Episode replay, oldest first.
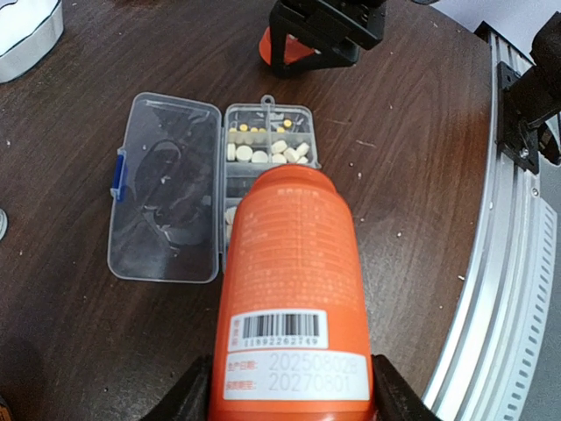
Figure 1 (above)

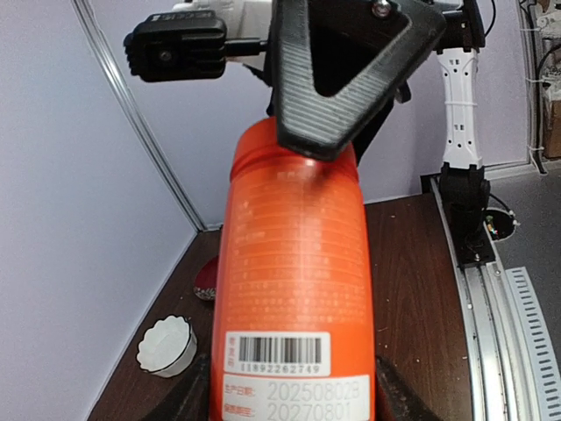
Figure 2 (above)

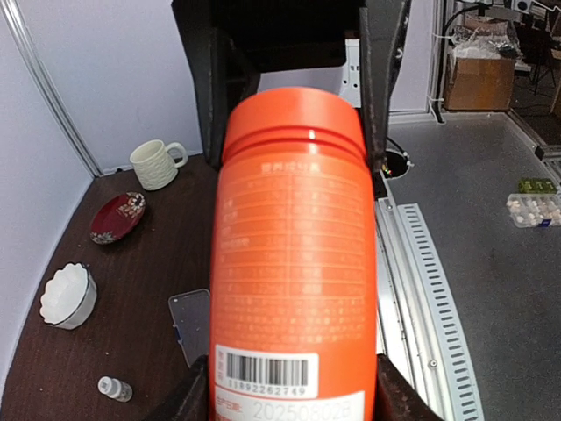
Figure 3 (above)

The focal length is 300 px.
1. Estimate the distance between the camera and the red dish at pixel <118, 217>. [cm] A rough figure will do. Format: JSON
{"result_cm": 60}
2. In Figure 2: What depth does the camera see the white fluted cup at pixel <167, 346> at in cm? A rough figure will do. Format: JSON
{"result_cm": 54}
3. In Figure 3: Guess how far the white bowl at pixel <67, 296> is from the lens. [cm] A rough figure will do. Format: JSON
{"result_cm": 47}
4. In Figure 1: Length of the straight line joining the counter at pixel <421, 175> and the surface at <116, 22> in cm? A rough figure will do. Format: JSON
{"result_cm": 36}
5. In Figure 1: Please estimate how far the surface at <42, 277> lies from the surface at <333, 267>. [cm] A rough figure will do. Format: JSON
{"result_cm": 21}
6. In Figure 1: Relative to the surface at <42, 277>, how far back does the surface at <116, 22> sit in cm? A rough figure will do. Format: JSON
{"result_cm": 8}
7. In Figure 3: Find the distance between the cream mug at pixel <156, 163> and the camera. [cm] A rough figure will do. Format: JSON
{"result_cm": 61}
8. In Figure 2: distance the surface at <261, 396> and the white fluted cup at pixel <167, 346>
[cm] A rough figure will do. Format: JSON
{"result_cm": 58}
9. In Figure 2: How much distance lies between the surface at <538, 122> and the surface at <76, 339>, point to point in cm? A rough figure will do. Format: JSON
{"result_cm": 118}
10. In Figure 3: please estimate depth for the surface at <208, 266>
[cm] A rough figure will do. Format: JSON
{"result_cm": 48}
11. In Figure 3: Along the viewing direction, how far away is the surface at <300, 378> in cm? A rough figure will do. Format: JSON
{"result_cm": 6}
